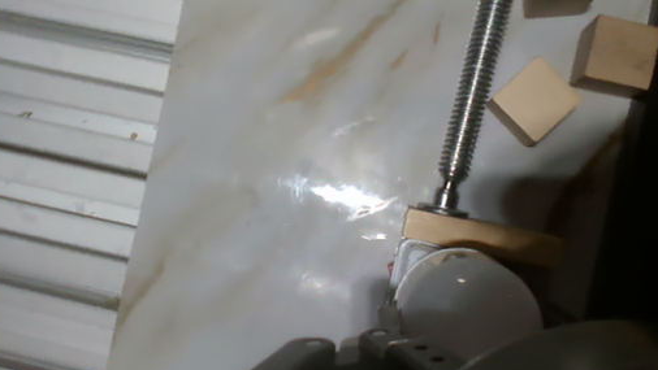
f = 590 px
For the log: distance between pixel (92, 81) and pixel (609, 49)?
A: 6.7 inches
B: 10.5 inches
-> B
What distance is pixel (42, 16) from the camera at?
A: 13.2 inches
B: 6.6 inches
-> A
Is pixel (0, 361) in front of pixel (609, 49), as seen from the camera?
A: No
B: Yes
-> A
